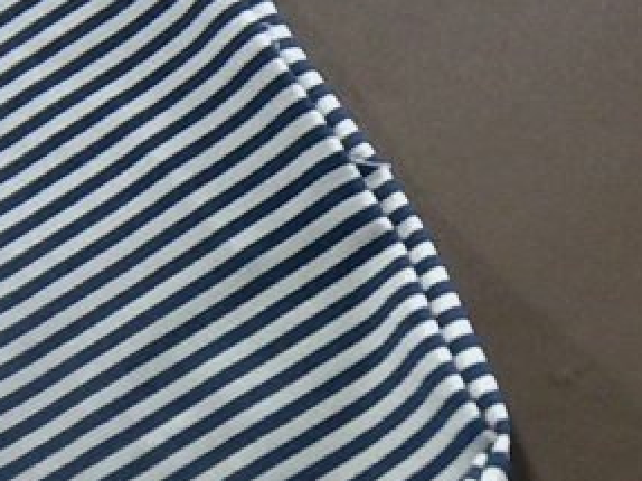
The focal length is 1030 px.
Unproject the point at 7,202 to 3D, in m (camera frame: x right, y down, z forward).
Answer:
(-0.065, -0.008, 0.232)

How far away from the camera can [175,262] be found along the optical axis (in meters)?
0.22

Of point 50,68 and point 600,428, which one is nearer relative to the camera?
point 600,428

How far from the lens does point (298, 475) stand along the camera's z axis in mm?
201

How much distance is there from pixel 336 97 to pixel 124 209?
50 millimetres

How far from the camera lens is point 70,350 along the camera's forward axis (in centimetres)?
22.0

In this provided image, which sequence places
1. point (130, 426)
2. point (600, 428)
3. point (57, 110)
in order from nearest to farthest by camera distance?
point (600, 428) < point (130, 426) < point (57, 110)

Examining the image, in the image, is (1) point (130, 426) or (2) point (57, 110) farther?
(2) point (57, 110)

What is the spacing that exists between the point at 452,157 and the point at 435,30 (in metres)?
0.03

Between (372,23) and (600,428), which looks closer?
(600,428)

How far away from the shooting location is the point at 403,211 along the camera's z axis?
204 millimetres

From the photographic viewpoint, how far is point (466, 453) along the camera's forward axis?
19.0 centimetres

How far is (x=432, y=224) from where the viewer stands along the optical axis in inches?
8.09

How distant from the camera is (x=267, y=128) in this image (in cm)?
21.4

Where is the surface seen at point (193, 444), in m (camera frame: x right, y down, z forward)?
(-0.025, 0.040, 0.208)

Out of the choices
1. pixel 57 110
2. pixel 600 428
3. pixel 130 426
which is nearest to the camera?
pixel 600 428

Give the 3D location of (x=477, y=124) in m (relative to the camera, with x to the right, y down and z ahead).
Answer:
(0.031, -0.023, 0.206)

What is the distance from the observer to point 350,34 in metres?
0.22

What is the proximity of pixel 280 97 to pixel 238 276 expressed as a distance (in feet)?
0.12

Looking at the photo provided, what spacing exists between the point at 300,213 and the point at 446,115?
3.5 cm

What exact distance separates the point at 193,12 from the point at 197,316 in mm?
64

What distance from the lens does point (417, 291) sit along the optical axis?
0.650ft

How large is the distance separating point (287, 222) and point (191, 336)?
3.0 cm
